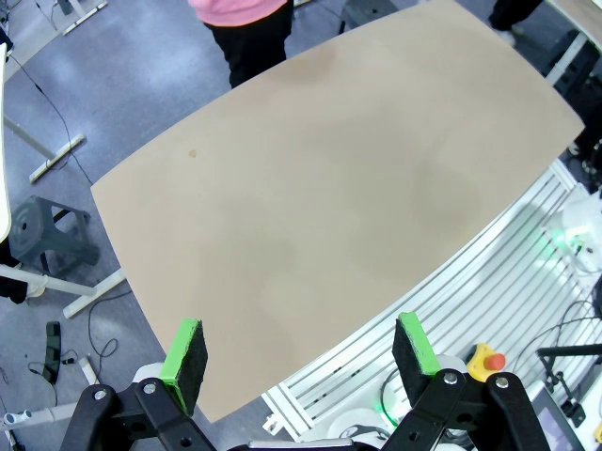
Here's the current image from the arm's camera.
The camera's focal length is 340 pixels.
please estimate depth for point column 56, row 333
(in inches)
57.9 inches

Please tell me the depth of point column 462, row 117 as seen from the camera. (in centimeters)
70.7 centimeters

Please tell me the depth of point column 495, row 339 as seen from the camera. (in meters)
0.696 meters

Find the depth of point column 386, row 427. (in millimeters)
592 millimeters

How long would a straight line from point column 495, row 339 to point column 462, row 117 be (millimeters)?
531 millimeters

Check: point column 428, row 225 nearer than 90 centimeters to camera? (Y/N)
Y

